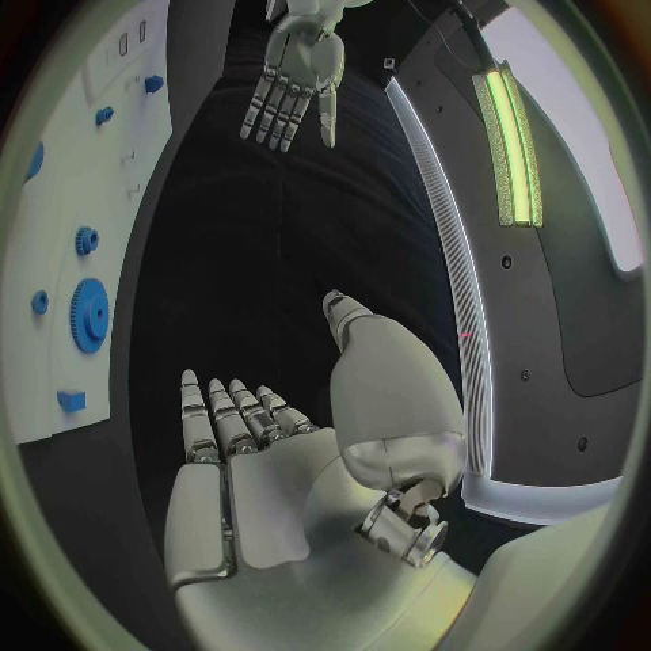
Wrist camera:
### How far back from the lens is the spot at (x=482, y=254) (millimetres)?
approx. 918 millimetres

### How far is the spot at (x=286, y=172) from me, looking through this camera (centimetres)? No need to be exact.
approx. 67 centimetres

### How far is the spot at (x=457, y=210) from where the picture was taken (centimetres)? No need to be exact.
approx. 103 centimetres

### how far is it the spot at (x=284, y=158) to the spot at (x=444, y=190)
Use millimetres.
approx. 1244 millimetres

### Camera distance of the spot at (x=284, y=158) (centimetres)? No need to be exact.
approx. 68 centimetres

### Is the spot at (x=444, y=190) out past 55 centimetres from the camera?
yep

